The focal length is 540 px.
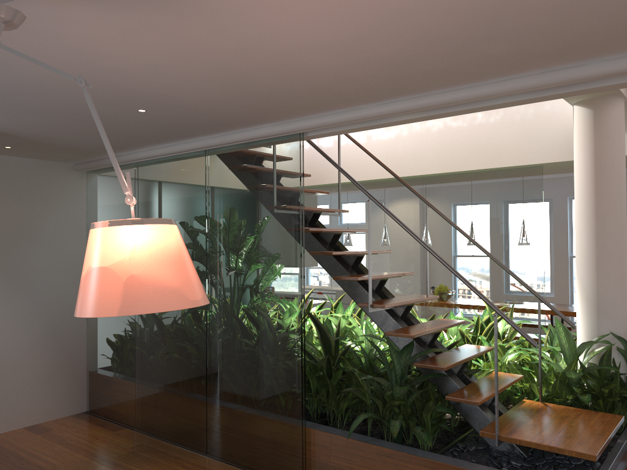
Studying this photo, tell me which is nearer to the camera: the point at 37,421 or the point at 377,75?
the point at 377,75

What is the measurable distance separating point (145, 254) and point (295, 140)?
2260 mm

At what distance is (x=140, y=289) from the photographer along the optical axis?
1334 mm

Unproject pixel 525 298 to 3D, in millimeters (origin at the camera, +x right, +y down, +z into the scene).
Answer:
(1957, 590, 5009)

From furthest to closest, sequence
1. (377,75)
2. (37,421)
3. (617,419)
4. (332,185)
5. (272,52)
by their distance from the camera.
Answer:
(332,185)
(37,421)
(617,419)
(377,75)
(272,52)

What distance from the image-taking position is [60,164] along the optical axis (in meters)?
5.00

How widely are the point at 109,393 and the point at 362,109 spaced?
352 centimetres

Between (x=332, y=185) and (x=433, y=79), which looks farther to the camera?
(x=332, y=185)

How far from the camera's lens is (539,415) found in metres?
3.24

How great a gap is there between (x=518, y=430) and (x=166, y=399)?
2.68 meters

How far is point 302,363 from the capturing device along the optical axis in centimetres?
347

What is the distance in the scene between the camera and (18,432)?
459 cm

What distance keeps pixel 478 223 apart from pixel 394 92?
283 cm

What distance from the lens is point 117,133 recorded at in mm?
3749

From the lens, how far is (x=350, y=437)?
335 cm

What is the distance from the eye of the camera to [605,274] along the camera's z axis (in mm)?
3740

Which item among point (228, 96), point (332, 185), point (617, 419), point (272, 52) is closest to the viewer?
point (272, 52)

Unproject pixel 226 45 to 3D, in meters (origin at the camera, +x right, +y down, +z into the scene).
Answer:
(-0.34, -0.74, 2.13)

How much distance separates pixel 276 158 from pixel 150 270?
2.33 metres

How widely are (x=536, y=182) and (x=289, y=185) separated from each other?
2615 millimetres

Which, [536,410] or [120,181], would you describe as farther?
[536,410]

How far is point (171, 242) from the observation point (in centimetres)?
143

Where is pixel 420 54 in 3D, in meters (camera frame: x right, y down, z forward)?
(0.44, -0.75, 2.25)
